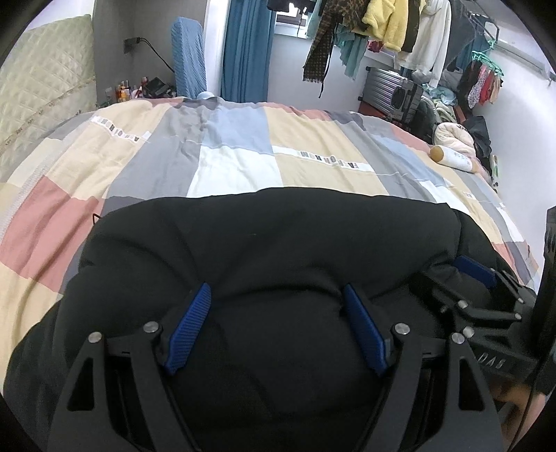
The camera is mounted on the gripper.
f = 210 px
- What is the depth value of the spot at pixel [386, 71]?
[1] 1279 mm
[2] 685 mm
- 1
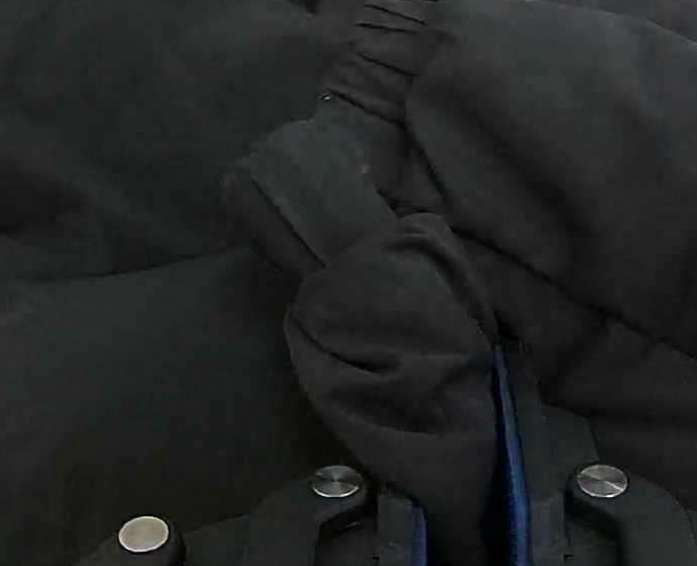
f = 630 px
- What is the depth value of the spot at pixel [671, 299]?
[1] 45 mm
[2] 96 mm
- 2
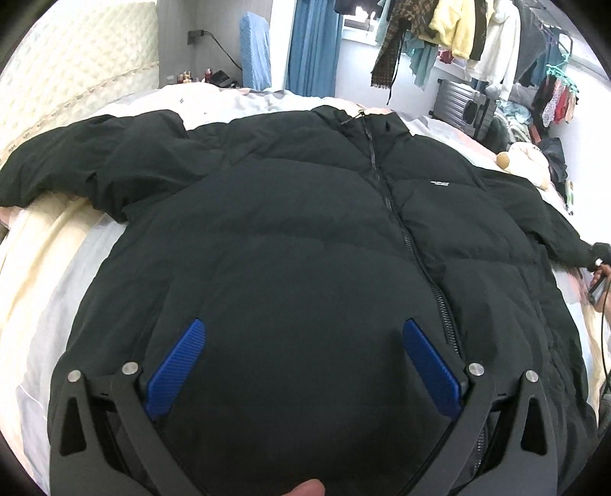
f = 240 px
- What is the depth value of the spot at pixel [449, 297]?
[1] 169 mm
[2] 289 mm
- 1
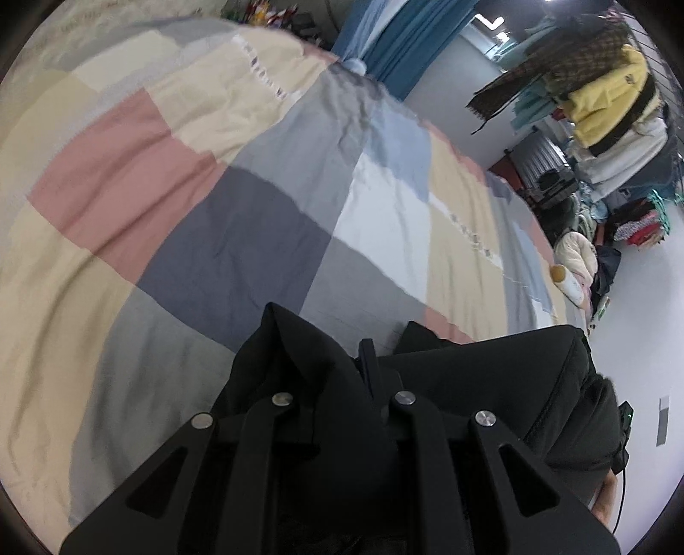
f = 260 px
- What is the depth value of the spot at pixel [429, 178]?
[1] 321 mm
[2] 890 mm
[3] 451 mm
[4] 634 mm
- 3
